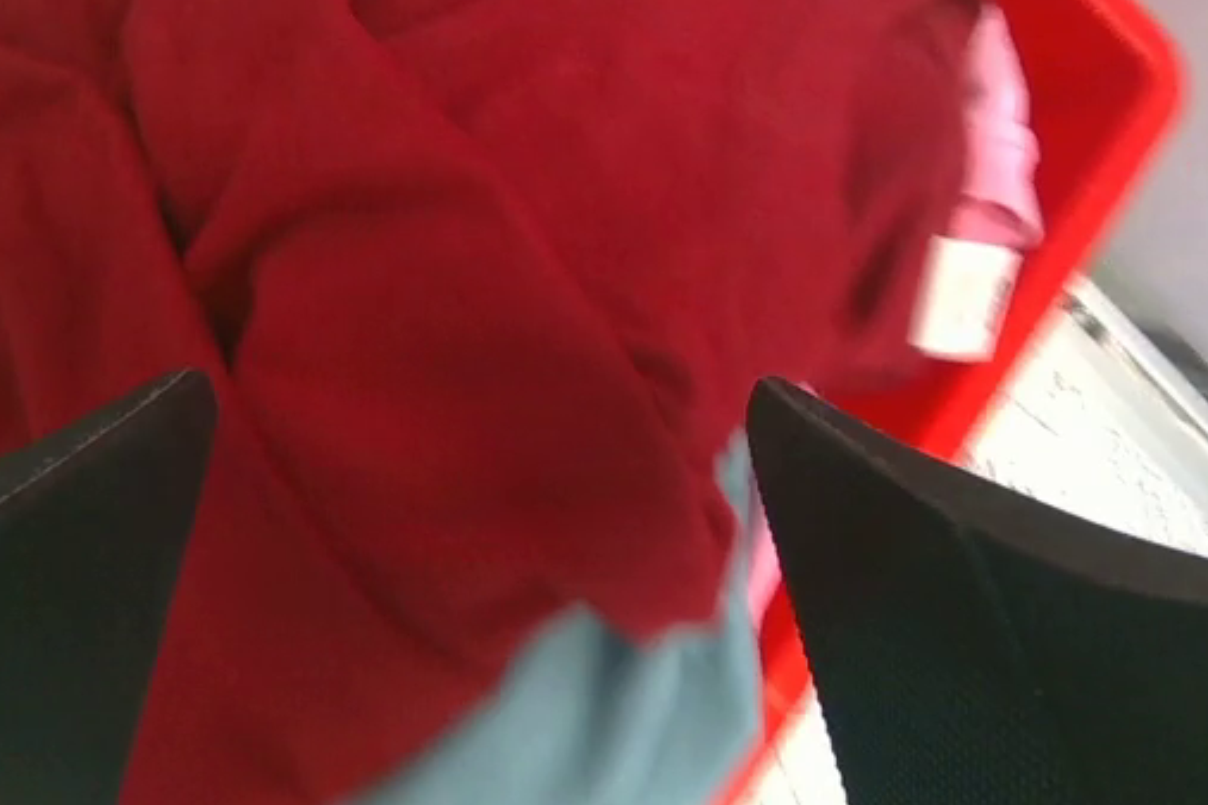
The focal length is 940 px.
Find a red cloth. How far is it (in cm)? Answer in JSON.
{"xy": [291, 60], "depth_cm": 18.2}
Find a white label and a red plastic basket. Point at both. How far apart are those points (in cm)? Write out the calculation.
White label: pixel (968, 277), depth ≈ 21.2 cm
Red plastic basket: pixel (1101, 63), depth ≈ 25.6 cm
Offset in the image plane ≈ 8.6 cm
Depth offset = 25.6 − 21.2 = 4.4 cm
Total distance = √(offset in the image plane² + depth offset²) = √(8.6² + 4.4²) = 9.7 cm
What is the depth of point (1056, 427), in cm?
32.3
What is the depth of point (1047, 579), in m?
0.072
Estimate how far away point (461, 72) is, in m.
0.195
